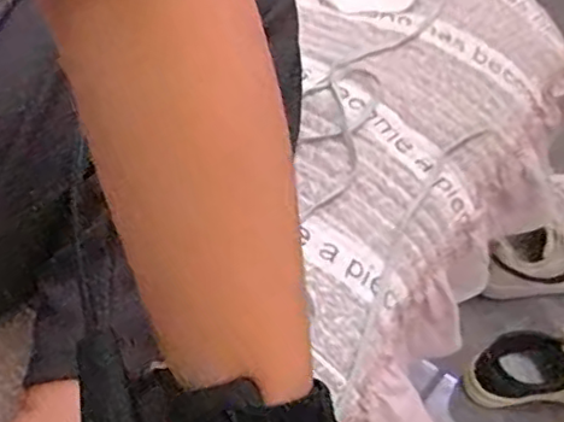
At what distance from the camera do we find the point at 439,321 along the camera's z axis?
570 millimetres

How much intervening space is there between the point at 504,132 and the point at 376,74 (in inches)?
4.68

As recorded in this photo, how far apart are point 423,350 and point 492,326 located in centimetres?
44.6

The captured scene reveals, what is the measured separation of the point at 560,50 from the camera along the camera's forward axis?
0.721 metres

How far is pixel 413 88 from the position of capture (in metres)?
0.611

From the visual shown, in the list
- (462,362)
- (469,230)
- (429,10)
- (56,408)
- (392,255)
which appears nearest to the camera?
(56,408)

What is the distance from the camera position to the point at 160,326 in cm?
24.7

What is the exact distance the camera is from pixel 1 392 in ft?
1.341

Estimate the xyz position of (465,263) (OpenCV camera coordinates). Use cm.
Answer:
(14.2, 4.2, 58.2)

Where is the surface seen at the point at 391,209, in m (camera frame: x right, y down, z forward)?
(0.080, 0.000, 0.550)

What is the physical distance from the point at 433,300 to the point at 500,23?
0.278m

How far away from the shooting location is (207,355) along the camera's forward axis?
0.231 metres

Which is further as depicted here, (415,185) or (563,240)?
(563,240)

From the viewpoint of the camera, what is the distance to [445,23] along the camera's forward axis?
65.8 cm

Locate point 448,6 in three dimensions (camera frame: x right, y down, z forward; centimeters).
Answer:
(14.6, -18.0, 68.2)

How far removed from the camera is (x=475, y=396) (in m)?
0.962

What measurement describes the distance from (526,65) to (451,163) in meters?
0.144

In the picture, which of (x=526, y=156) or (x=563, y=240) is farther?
(x=563, y=240)

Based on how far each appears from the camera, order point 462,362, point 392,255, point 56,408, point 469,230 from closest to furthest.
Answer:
point 56,408 → point 392,255 → point 469,230 → point 462,362

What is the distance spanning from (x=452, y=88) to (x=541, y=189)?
4.54 inches

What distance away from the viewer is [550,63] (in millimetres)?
706

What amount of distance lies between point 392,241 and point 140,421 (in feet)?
1.047

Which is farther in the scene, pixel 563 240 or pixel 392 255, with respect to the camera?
pixel 563 240
